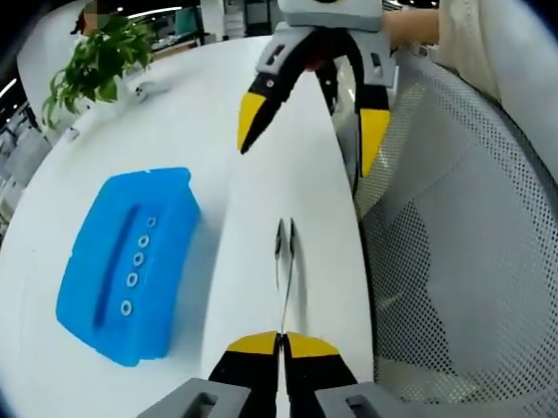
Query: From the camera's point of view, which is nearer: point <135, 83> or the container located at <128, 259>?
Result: The container located at <128, 259>.
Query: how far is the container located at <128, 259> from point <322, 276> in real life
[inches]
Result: 7.8 inches.
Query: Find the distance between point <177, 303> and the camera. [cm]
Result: 15.4 centimeters.
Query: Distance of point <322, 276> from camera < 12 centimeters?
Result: No.
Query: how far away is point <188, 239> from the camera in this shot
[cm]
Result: 18.3 centimeters.
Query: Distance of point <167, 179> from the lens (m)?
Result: 0.182 meters.
